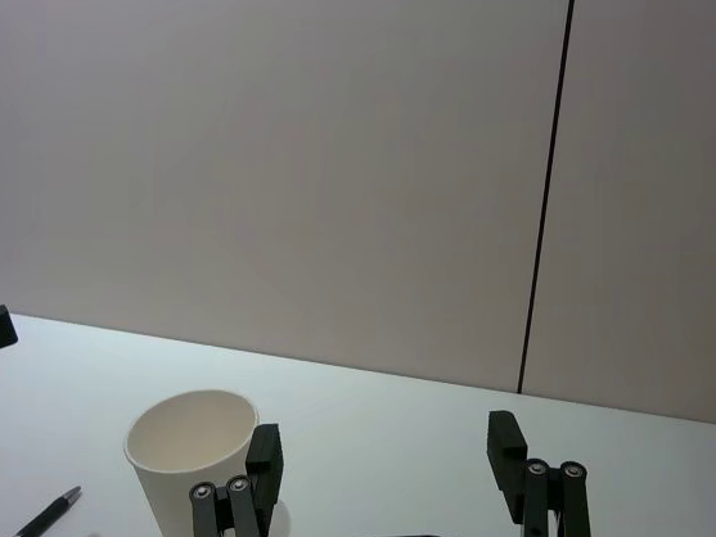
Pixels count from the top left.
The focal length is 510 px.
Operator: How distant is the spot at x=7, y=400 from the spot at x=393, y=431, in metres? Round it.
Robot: 0.45 m
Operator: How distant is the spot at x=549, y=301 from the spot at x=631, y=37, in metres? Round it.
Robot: 0.26 m
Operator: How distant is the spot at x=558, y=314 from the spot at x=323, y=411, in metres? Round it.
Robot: 0.28 m
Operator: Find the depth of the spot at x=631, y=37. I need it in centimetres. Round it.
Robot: 41 cm
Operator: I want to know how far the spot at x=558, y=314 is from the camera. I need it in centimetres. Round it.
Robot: 53 cm
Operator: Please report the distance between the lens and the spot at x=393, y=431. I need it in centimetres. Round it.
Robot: 54 cm
